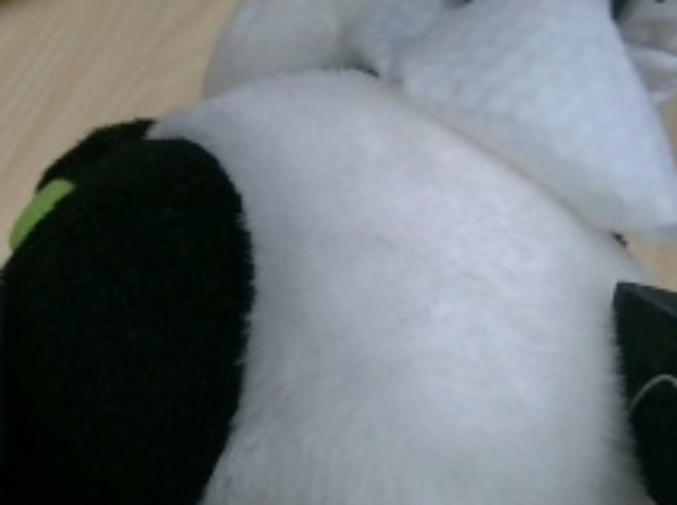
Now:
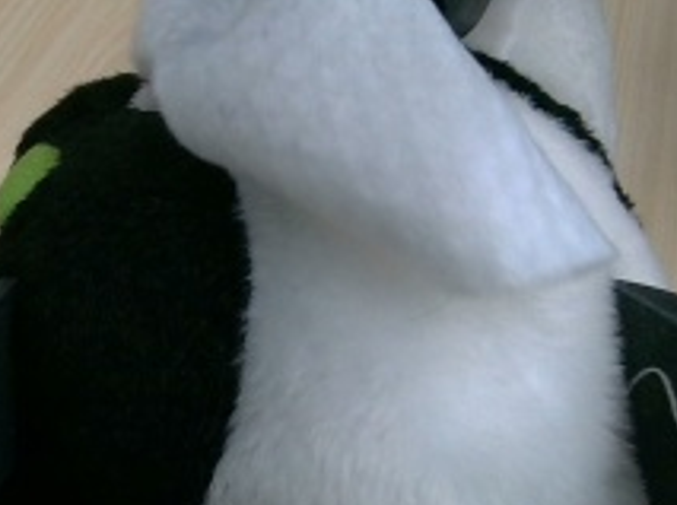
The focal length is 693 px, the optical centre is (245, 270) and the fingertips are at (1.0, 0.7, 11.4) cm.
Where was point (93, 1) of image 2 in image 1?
[116, 41]
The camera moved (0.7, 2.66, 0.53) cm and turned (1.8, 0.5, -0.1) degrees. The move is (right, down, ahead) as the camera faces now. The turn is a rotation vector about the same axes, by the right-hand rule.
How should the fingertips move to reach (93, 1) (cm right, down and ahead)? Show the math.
In image 1: (116, 41)
Lens distortion: small
Corrected for the turn = (116, 41) rotated by (-1.8, -0.5, 0.1) degrees = (111, 64)
Parallax in y = 64 - 1 = 63 px
Pixels from centre = 64 - 270 = -206 px
Depth = (focal length × move down - pixels from centre × move ahead) / parallax = (693 × 2.66 - (-206) × 0.53) / 63 = (1843.38 - (-109.18)) / 63 = 1952.56 / 63 = 31.0 cm
Right of the camera = (x - centre x) × depth / focal length = (93 - 245) × 31.0 / 693 = -6.8 cm
Down from the camera = (y - centre y) × depth / focal length = (1 - 270) × 31.0 / 693 = -12.0 cm
From the fingertips = (right, down, depth) - fingertips = (-6.8, -12.0, 31.0) - (1.0, 0.7, 11.4) = (-7.8, -12.7, 19.6) cm
Between the fingers? no
